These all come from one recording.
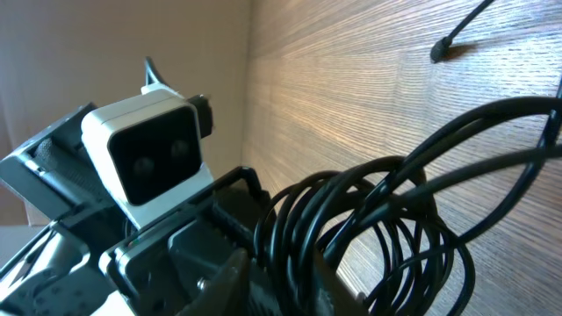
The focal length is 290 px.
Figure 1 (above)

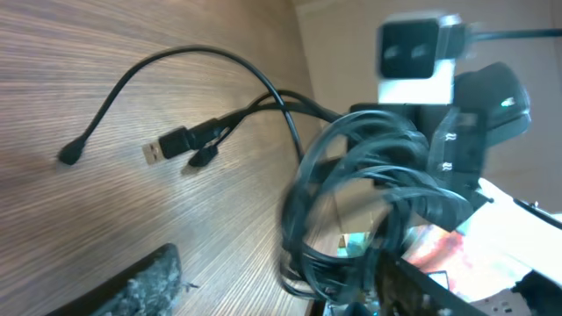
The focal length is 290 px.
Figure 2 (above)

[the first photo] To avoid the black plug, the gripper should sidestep left.
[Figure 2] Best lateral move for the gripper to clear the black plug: right.
